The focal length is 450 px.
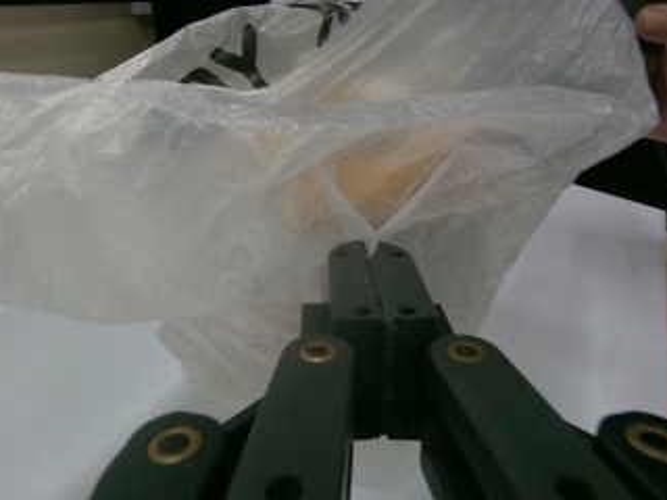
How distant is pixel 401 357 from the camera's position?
3.16 inches

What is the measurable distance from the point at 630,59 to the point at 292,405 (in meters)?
0.180

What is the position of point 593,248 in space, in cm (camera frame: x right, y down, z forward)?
(24.9, -0.1, 43.7)

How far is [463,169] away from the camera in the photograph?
0.490ft

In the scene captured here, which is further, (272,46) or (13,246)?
(272,46)

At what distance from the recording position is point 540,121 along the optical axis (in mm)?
153

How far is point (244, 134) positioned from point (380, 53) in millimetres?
63

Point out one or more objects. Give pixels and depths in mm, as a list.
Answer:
- plastic bag (226, 178): 148 mm

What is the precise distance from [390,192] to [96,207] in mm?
95

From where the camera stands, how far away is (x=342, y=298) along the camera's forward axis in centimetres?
8.7

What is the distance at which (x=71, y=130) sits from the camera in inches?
5.63

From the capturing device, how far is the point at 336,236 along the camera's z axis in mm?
141

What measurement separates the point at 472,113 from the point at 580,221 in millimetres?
398

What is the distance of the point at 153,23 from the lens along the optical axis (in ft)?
4.851

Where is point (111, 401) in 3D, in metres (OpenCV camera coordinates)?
(-0.121, 0.083, 0.243)

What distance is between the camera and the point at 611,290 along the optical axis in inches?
15.15

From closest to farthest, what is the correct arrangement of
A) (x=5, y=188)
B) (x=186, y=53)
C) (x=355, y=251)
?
(x=355, y=251)
(x=5, y=188)
(x=186, y=53)

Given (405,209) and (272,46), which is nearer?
(405,209)
